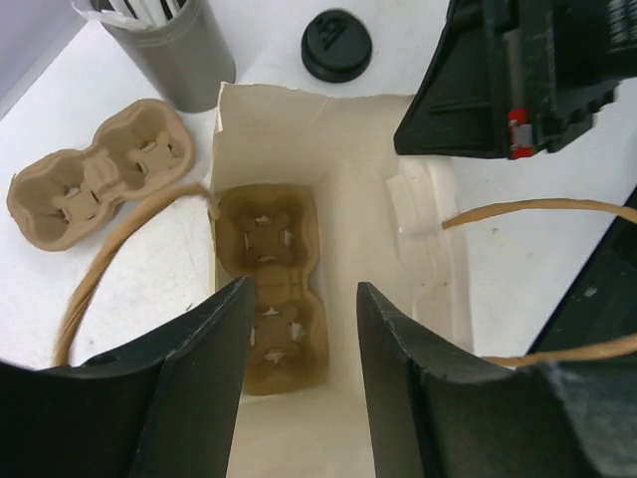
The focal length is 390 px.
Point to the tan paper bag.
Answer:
(338, 149)

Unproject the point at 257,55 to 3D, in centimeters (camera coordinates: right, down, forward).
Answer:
(-7.7, -24.5, 50.6)

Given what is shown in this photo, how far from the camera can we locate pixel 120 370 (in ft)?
0.207

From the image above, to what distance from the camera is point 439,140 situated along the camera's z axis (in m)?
0.210

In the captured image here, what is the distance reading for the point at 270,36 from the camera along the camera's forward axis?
0.510 m

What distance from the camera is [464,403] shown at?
4.6cm

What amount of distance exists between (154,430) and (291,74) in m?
0.503

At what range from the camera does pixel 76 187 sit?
1.554 ft

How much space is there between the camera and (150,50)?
374mm

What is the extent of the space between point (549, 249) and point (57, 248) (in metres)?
0.564

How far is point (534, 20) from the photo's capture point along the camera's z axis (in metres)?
0.135

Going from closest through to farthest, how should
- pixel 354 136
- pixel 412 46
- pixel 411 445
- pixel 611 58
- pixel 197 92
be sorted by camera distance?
pixel 411 445
pixel 611 58
pixel 354 136
pixel 197 92
pixel 412 46

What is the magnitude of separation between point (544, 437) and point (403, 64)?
53.5 cm

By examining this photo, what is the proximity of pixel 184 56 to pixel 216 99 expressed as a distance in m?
0.093

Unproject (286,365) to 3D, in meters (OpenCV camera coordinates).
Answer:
(-0.032, 0.128, 0.409)

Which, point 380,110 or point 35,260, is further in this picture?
point 35,260

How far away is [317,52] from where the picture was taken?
1.557ft

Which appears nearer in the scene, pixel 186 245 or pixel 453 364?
pixel 453 364
